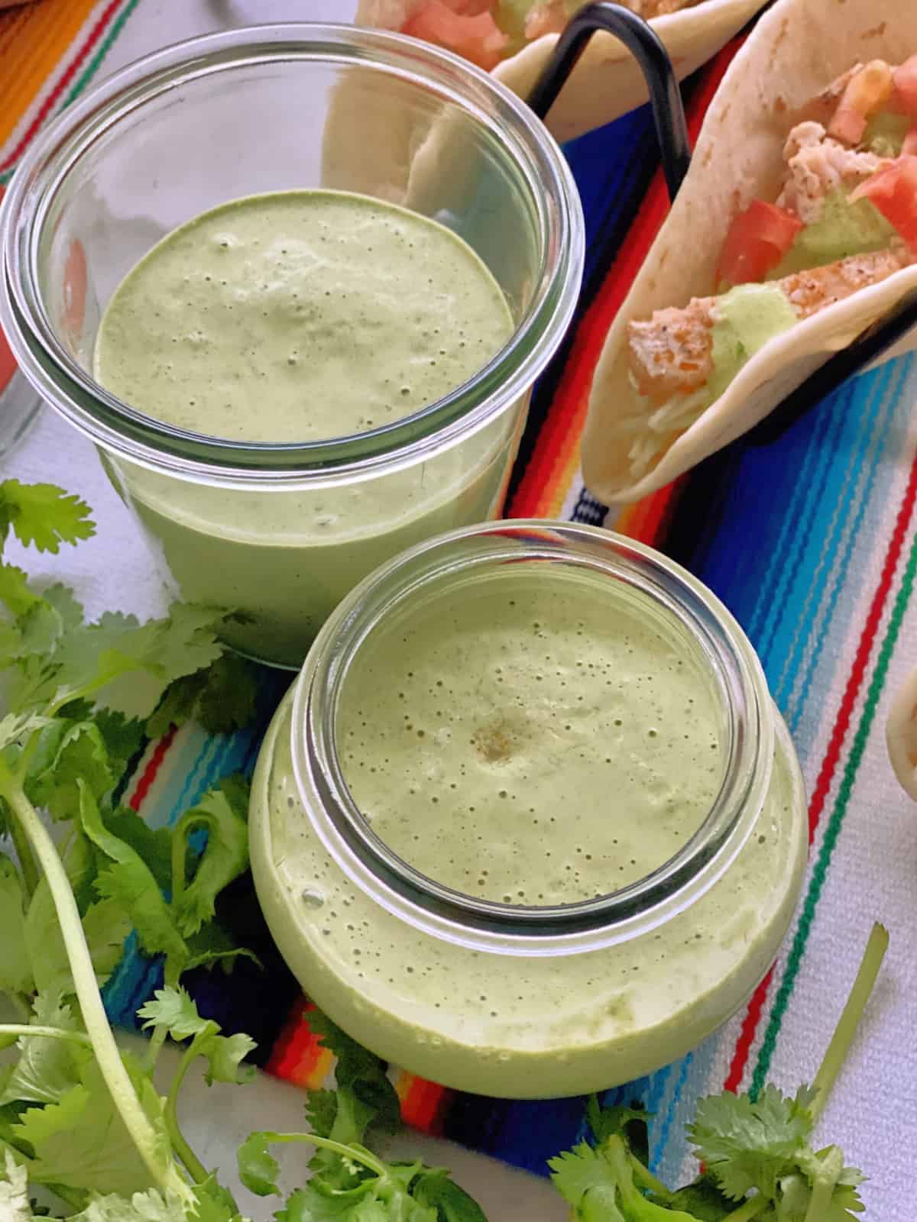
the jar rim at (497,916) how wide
roughly 6.8 cm
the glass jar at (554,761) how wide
roughly 8.0 cm
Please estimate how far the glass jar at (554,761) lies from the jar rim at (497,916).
roughly 3.2 cm
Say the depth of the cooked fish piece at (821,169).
roughly 38.0 cm
